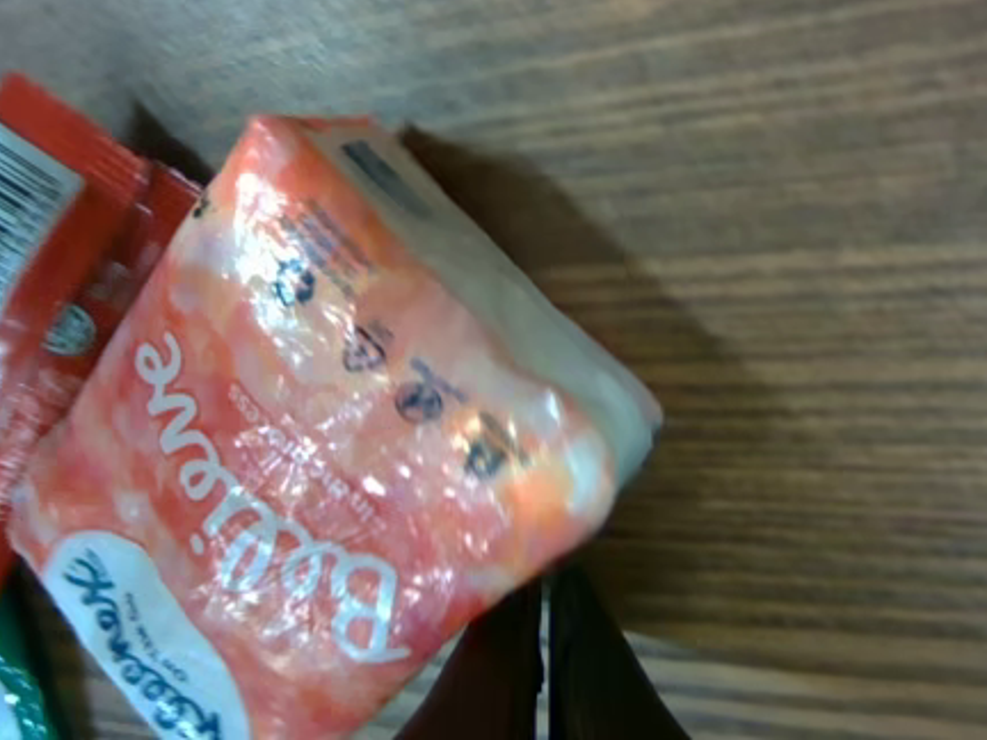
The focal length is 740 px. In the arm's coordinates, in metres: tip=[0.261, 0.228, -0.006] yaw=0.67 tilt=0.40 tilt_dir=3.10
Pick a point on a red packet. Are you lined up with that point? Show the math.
Red packet: at (30, 275)
Where the gripper would land: (557, 574)
Offset right in the image ≈ -0.072 m
Offset up in the image ≈ 0.039 m
Image right, in the arm's axes = (cos(yaw), sin(yaw)) = (cos(0.67), sin(0.67)) = (0.784, 0.621)
Image up, in the arm's axes = (-sin(yaw), cos(yaw)) = (-0.621, 0.784)
Move = offset right × image right + offset up × image up = -0.072 × (0.784, 0.621) + 0.039 × (-0.621, 0.784) = (-0.081, -0.014) m
New position = tip + move = (0.261, 0.228) + (-0.081, -0.014) = (0.180, 0.214) m
Distance to move = √((-0.081)² + (-0.014)²) = 0.082 m
Lined up (within 0.02 m)? 0.082 ≥ 0.02, so no
